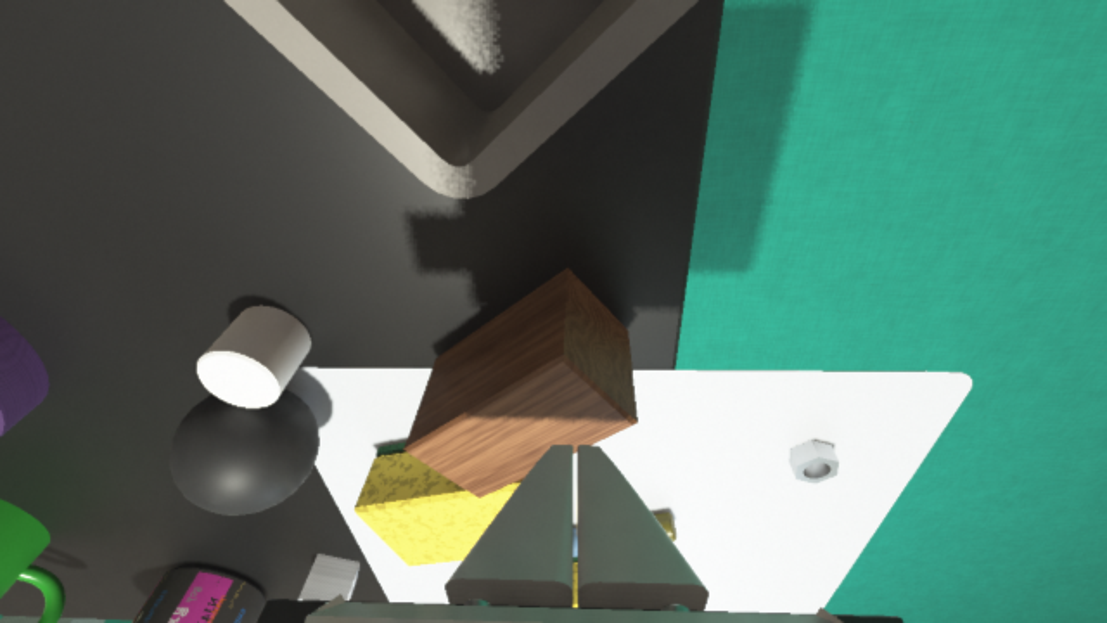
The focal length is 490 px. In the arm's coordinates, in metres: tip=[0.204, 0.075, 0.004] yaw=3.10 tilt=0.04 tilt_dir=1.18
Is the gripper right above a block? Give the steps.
Block: at (526, 388)
Spot straight below the gripper: (576, 392)
Gap right in the image ≈ -0.016 m
Gap up in the image ≈ 0.001 m
Image right, in the arm's axes = (cos(yaw), sin(yaw)) = (cos(3.10), sin(3.10)) = (-0.999, 0.042)
Image up, in the arm's axes = (-sin(yaw), cos(yaw)) = (-0.042, -0.999)
Move = gap right × image right + gap up × image up = -0.016 × (-0.999, 0.042) + 0.001 × (-0.042, -0.999) = (0.016, -0.002) m
Target = tip + move = (0.204, 0.075) + (0.016, -0.002) = (0.220, 0.073) m
Distance to move = √(0.016² + (-0.002)²) = 0.016 m
Lined up (within 0.02 m)? 0.016 < 0.02, so yes
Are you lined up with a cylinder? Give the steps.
Cylinder: at (255, 357)
Spot straight below the gripper: (576, 392)
Gap right in the image ≈ -0.122 m
Gap up in the image ≈ -0.008 m, after correcting for the viewing angle (in raw pixels, the point is above the landing spot)
Image right, in the arm's axes = (cos(yaw), sin(yaw)) = (cos(3.10), sin(3.10)) = (-0.999, 0.042)
Image up, in the arm's axes = (-sin(yaw), cos(yaw)) = (-0.042, -0.999)
Move = gap right × image right + gap up × image up = -0.122 × (-0.999, 0.042) + (-0.008) × (-0.042, -0.999) = (0.122, 0.003) m
Target = tip + move = (0.204, 0.075) + (0.122, 0.003) = (0.326, 0.078) m
Distance to move = √(0.122² + 0.003²) = 0.122 m
Lined up (within 0.02 m)? 0.122 ≥ 0.02, so no
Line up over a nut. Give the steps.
Nut: at (813, 454)
Spot straight below the gripper: (576, 392)
Gap right in the image ≈ 0.113 m
Gap up in the image ≈ -0.085 m
Image right, in the arm's axes = (cos(yaw), sin(yaw)) = (cos(3.10), sin(3.10)) = (-0.999, 0.042)
Image up, in the arm's axes = (-sin(yaw), cos(yaw)) = (-0.042, -0.999)
Move = gap right × image right + gap up × image up = 0.113 × (-0.999, 0.042) + (-0.085) × (-0.042, -0.999) = (-0.109, 0.090) m
Target = tip + move = (0.204, 0.075) + (-0.109, 0.090) = (0.095, 0.165) m
Distance to move = √((-0.109)² + 0.090²) = 0.141 m
Lined up before the move (within 0.02 m)? 0.141 ≥ 0.02, so no
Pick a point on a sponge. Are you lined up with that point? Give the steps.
Sponge: at (422, 509)
Spot straight below the gripper: (576, 392)
Gap right in the image ≈ -0.071 m
Gap up in the image ≈ -0.093 m
Image right, in the arm's axes = (cos(yaw), sin(yaw)) = (cos(3.10), sin(3.10)) = (-0.999, 0.042)
Image up, in the arm's axes = (-sin(yaw), cos(yaw)) = (-0.042, -0.999)
Move = gap right × image right + gap up × image up = -0.071 × (-0.999, 0.042) + (-0.093) × (-0.042, -0.999) = (0.075, 0.090) m
Target = tip + move = (0.204, 0.075) + (0.075, 0.090) = (0.279, 0.165) m
Distance to move = √(0.075² + 0.090²) = 0.117 m
Lined up (within 0.02 m)? 0.117 ≥ 0.02, so no
